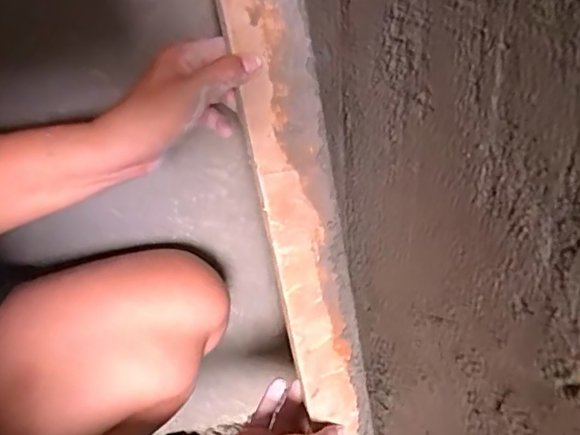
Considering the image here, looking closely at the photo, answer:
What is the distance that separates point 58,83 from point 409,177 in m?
0.33

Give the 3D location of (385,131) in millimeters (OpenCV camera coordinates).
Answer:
(69, -62, 369)

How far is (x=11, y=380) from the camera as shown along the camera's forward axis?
41.7 cm

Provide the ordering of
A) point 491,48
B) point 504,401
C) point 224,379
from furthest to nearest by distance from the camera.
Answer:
point 224,379
point 504,401
point 491,48

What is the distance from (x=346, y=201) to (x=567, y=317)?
0.28 metres

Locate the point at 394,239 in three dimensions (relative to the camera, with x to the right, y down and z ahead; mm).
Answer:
(81, 17, 398)

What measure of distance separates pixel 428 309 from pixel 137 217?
328mm

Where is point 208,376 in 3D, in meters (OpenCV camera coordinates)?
(-0.108, 0.212, 0.703)

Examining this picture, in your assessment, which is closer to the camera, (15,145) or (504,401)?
(504,401)

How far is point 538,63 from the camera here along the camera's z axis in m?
0.21

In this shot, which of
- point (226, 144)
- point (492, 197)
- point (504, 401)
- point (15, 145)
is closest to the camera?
point (492, 197)

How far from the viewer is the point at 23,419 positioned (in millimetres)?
418

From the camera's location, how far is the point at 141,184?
21.58 inches

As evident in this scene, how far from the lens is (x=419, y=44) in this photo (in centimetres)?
30.0

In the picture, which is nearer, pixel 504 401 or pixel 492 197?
pixel 492 197

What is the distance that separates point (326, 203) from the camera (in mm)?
448

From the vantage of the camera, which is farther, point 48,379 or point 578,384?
point 48,379

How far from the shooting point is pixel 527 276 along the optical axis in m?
0.25

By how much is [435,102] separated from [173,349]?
0.33 m

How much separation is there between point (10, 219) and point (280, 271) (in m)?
0.22

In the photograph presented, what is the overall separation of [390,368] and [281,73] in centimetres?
28.3

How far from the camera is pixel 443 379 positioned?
1.216ft

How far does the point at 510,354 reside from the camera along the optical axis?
0.28m
